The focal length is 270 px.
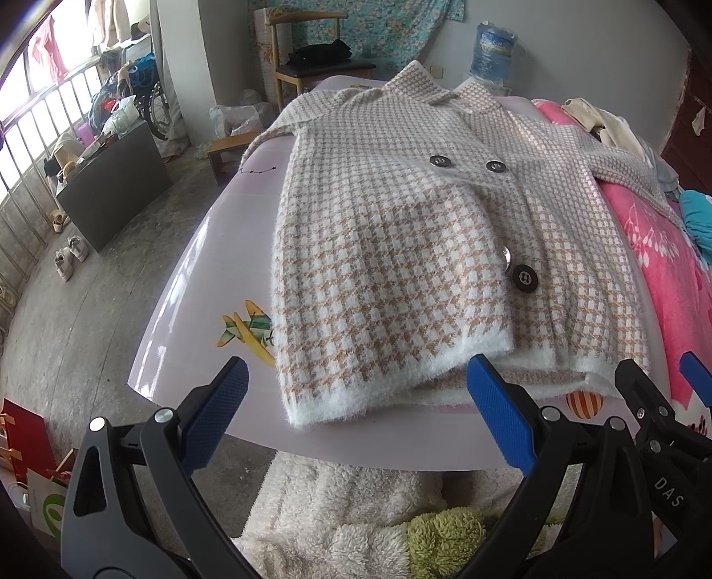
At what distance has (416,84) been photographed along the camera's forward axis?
443 mm

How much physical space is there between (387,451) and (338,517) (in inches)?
2.63

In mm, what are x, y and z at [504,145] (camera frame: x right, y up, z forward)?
(243, 229, 364)

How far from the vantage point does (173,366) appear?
18.7 cm

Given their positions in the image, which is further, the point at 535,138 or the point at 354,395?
the point at 535,138

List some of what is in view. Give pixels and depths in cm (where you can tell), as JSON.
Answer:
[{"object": "beige-and-white checked knit jacket", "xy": [401, 250], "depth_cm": 22.0}, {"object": "wooden chair", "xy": [305, 73], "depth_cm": 93.7}, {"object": "pale pink board", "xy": [192, 303], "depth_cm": 21.8}, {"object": "dark cabinet", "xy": [111, 192]}]

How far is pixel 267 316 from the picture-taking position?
213mm

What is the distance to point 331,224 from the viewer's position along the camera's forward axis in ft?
0.765

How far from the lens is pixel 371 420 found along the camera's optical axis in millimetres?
174

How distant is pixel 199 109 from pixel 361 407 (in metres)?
1.812

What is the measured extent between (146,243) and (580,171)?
55.76 inches

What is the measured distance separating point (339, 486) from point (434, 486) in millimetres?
75

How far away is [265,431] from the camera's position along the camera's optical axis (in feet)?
0.552

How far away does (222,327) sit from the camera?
0.207 m

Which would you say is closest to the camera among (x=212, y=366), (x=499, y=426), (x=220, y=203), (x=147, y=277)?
(x=499, y=426)

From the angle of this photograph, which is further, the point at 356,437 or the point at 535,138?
the point at 535,138

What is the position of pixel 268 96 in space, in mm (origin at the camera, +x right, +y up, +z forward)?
(-609, 1276, 1473)

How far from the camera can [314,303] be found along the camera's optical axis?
7.80 inches
